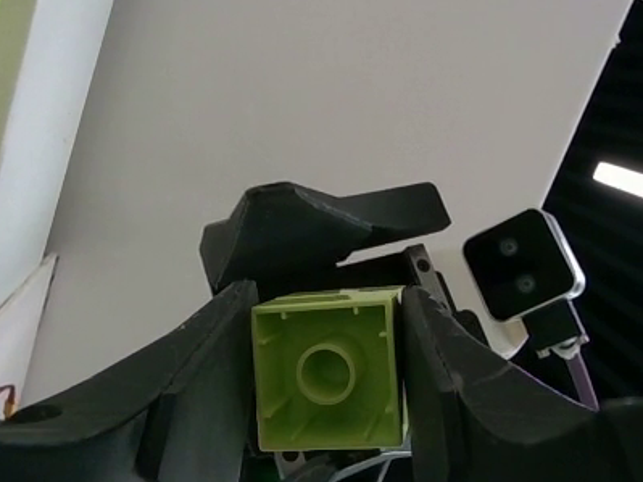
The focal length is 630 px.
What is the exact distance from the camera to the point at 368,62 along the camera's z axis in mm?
688

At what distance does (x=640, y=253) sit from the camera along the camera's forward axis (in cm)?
276.4

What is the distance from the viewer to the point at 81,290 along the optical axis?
2.387ft

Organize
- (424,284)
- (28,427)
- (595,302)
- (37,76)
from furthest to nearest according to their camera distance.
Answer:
(595,302)
(37,76)
(424,284)
(28,427)

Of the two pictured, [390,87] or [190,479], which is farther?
[390,87]

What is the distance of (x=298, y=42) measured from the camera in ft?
2.206

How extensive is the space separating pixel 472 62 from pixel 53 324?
56.2cm

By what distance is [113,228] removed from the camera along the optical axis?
27.92 inches

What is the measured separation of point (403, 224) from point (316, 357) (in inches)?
4.41

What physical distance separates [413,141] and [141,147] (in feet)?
0.989

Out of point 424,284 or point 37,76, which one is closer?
point 424,284

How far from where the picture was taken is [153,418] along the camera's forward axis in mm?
74

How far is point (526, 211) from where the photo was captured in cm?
27.8

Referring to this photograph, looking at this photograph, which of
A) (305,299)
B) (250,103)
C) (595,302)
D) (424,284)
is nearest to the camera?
(305,299)

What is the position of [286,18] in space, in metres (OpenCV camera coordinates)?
(-0.037, -0.235, 0.663)

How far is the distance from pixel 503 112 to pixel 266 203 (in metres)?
0.613

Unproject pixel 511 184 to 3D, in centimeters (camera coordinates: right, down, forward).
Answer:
(23.2, -6.9, 75.5)

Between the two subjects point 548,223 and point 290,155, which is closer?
point 548,223

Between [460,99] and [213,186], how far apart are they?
297 mm

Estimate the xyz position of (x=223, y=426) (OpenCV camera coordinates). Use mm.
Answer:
(-16, 31, 108)

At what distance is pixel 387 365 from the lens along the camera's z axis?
0.135 metres

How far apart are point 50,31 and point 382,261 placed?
31.9 cm

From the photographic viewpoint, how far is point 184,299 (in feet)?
2.444
